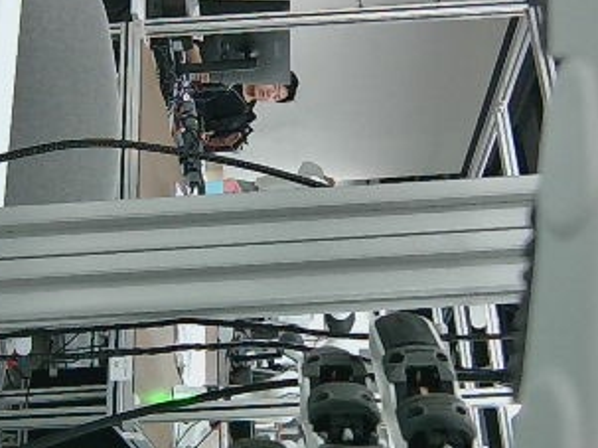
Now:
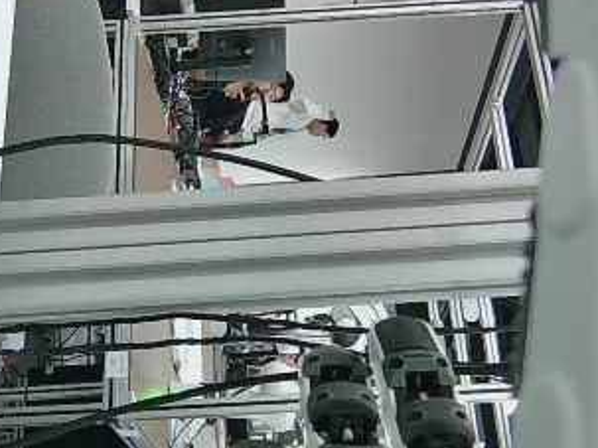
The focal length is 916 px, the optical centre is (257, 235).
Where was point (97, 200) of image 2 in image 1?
[102, 205]
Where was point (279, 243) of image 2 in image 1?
[284, 248]
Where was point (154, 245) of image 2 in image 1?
[160, 249]
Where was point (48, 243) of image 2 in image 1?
[53, 247]
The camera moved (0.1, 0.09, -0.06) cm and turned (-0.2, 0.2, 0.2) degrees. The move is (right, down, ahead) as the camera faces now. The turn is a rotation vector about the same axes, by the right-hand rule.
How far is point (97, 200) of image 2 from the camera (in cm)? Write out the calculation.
Same point in image 1: (102, 205)
Lens distortion: small
Without the rotation = (102, 205) rotated by (0.2, -0.2, -0.2) degrees = (99, 202)
Parallax in x = 99 - 97 = 2 px, too small to triangulate
Estimated depth: about 48.4 cm
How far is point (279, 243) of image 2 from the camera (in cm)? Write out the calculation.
Same point in image 1: (284, 248)
Lens distortion: small
Without the rotation = (284, 248) rotated by (0.2, -0.2, -0.2) degrees = (281, 245)
Parallax in x = 281 - 279 = 2 px, too small to triangulate
Estimated depth: about 47.9 cm
